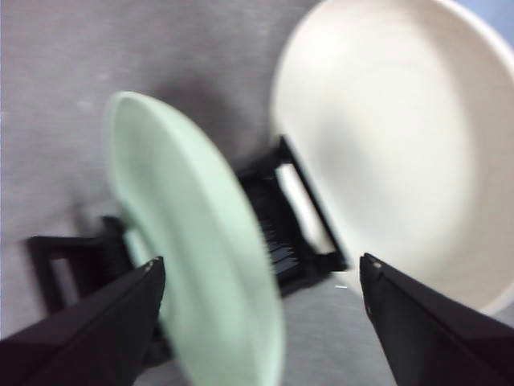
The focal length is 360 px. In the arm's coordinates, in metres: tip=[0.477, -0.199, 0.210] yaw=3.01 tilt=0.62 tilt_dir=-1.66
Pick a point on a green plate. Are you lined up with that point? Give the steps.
Green plate: pixel (188, 215)
Going straight down, the gripper lands at: (264, 269)
Gap right in the picture ≈ -0.049 m
Gap up in the picture ≈ 0.038 m
Picture right, in the arm's axes = (cos(yaw), sin(yaw)) = (cos(3.01), sin(3.01)) = (-0.991, 0.131)
Picture up, in the arm's axes = (-sin(yaw), cos(yaw)) = (-0.131, -0.991)
Move = gap right · picture right + gap up · picture up = -0.049 · (-0.991, 0.131) + 0.038 · (-0.131, -0.991) = (0.044, -0.044) m
New position = tip + move = (0.477, -0.199) + (0.044, -0.044) = (0.521, -0.243) m
Length of the move = √(0.044² + (-0.044)²) = 0.062 m
Lined up (within 0.02 m)? 0.062 ≥ 0.02, so no
